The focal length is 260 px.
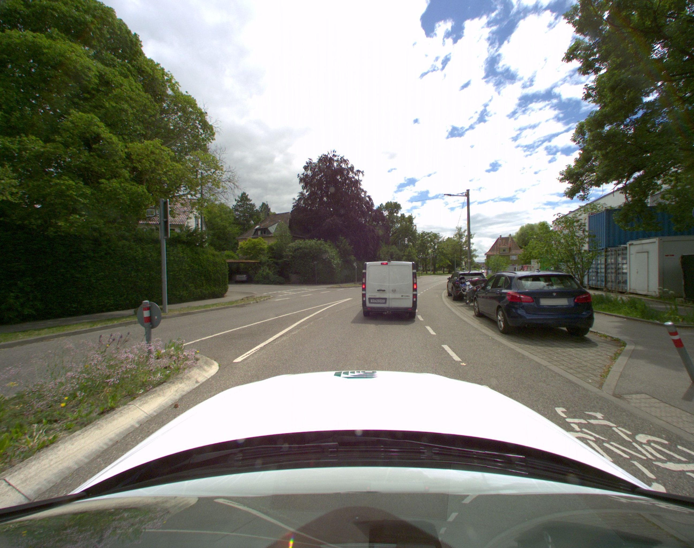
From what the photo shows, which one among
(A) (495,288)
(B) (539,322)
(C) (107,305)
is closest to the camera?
(B) (539,322)

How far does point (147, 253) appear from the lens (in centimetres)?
1294

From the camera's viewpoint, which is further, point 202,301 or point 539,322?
point 202,301

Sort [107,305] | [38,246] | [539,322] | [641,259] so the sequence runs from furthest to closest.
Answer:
[641,259], [107,305], [38,246], [539,322]

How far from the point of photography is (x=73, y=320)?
9.60 m

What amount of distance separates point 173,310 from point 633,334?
1504 centimetres

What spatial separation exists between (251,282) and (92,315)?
21852 millimetres

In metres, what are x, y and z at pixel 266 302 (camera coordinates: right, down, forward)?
(-4.93, 1.69, 14.93)

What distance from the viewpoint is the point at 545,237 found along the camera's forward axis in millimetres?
12053

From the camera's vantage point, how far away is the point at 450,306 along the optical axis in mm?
11637

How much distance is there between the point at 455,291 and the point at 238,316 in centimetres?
1064

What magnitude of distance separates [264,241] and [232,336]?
30.4 meters

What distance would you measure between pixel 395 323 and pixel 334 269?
2573 centimetres

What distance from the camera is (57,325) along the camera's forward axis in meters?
8.51

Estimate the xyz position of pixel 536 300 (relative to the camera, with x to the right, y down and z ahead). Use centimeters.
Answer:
(417, 63, 588)

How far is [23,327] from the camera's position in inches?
333

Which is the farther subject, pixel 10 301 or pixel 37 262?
pixel 37 262

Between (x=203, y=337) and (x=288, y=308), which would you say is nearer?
(x=203, y=337)

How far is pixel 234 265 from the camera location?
1390 inches

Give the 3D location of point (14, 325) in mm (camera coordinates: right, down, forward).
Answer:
(-11294, 1761, 8682)

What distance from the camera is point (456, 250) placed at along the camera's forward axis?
25.5 meters

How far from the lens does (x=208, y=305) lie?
1322cm

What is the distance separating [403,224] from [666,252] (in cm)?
5242
